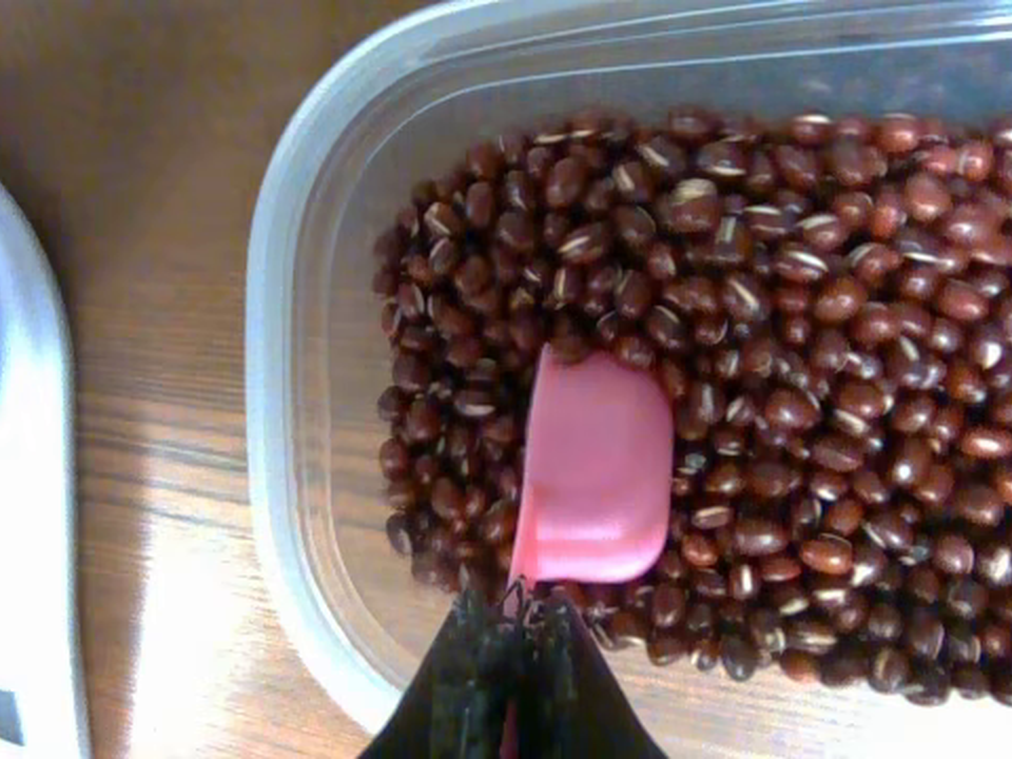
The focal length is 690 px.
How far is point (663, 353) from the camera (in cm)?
11.2
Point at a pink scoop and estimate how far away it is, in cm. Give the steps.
Position in the image: (591, 530)
Opposite edges: (585, 580), (610, 360)
Apparent size = sqrt((610 - 585)^2 + (580 - 360)^2) = 221 px
Physical size: about 3.6 cm
Depth = focal length * physical size / apparent size = 690 * 3.6 / 221 = 11.2 cm
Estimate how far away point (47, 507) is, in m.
0.211
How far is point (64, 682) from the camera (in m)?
0.221
